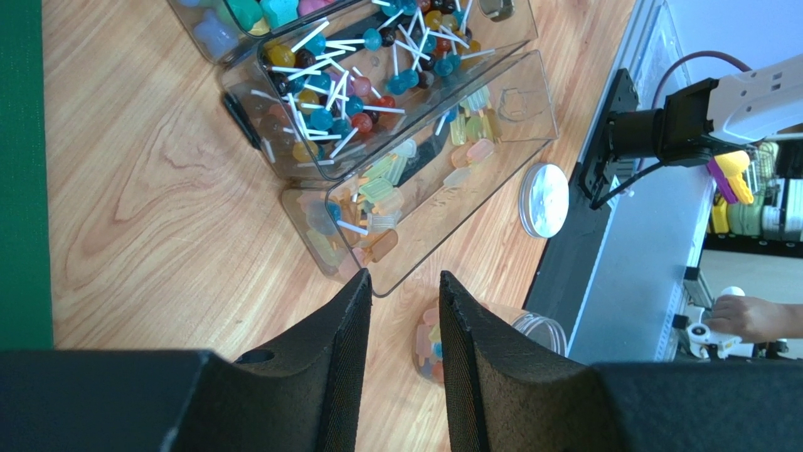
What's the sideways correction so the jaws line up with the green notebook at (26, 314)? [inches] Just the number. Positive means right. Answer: -7.0
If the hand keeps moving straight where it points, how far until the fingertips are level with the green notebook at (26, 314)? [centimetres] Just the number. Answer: 0.7
